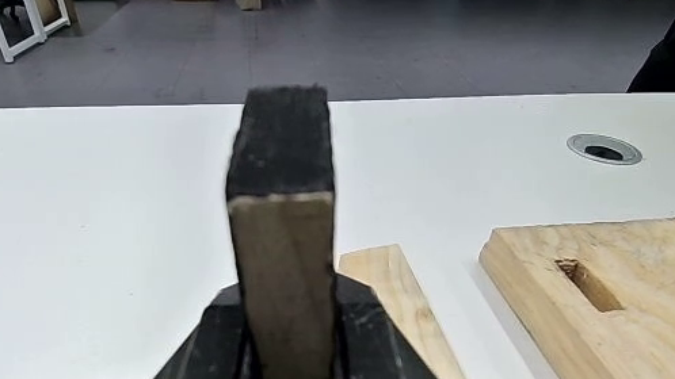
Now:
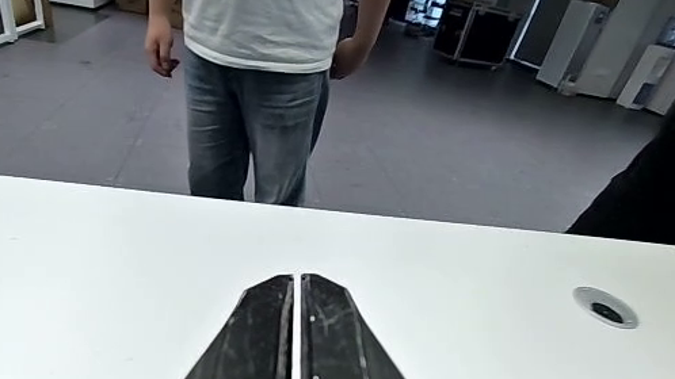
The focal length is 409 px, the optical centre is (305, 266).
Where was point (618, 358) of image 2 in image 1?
[607, 189]
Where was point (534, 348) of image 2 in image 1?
[506, 188]
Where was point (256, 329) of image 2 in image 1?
on the gripper
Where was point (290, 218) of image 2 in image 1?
hidden
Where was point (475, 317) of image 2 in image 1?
[443, 169]
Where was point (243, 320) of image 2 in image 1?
on the gripper
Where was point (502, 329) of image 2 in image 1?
[472, 176]
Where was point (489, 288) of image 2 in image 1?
[466, 145]
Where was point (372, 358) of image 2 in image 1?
on the gripper
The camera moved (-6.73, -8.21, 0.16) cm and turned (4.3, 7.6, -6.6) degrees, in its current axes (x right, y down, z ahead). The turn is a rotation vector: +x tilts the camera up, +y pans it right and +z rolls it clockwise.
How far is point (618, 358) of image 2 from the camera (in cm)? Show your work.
Same point in image 1: (607, 189)
Lens distortion: small
Corrected for the turn = (607, 189) rotated by (-4.3, -7.6, 6.6) degrees = (533, 254)
Shift in y = 254 - 358 = -104 px
Pixels from centre = 254 - 266 = -12 px
Depth = (focal length * move down - pixels from centre * move ahead) / shift = (409 * (-8.21) - (-12) * 0.16) / (-104) = (-3357.89 - (-1.92)) / (-104) = -3355.97 / (-104) = 32.3 cm
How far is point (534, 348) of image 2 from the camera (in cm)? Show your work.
Same point in image 1: (506, 188)
Lens distortion: small
Corrected for the turn = (506, 188) rotated by (-4.3, -7.6, 6.6) degrees = (446, 242)
Shift in y = 242 - 348 = -106 px
Pixels from centre = 242 - 266 = -24 px
Depth = (focal length * move down - pixels from centre * move ahead) / shift = (409 * (-8.21) - (-24) * 0.16) / (-106) = (-3357.89 - (-3.84)) / (-106) = -3354.05 / (-106) = 31.6 cm
